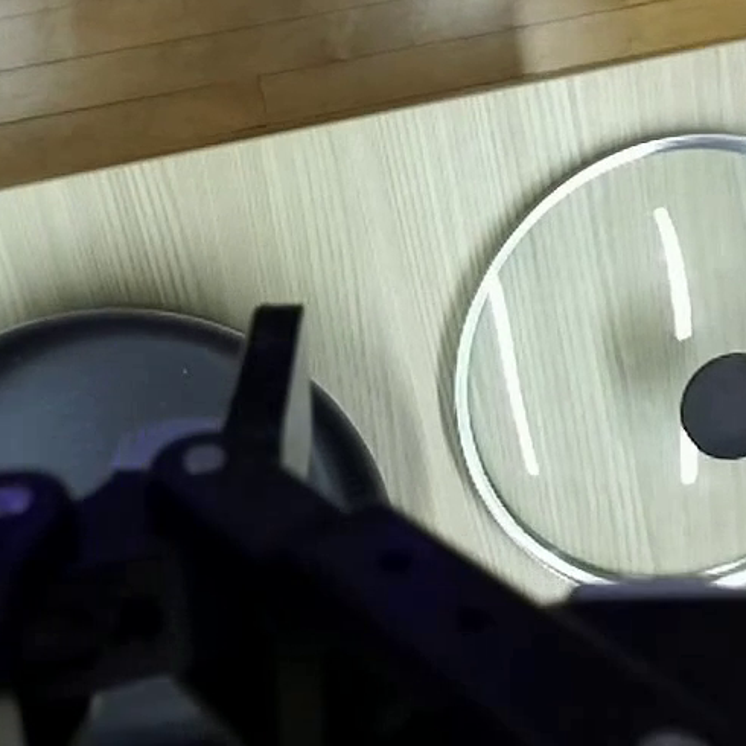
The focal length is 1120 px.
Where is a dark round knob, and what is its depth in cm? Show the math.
Location: (736, 393)
Opposite edges: (733, 353), (733, 459)
Size in the image = 459 − 353 = 106 px
Actual size ≈ 5.5 cm
Distance from the camera = focal length × actual size ÷ size in the image = 1120 × 5.5 ÷ 106 = 58.1 cm
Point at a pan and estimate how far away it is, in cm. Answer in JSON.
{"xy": [60, 401], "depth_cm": 58.8}
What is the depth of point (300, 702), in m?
0.099
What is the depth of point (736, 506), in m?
0.663
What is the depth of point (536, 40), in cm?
129.6
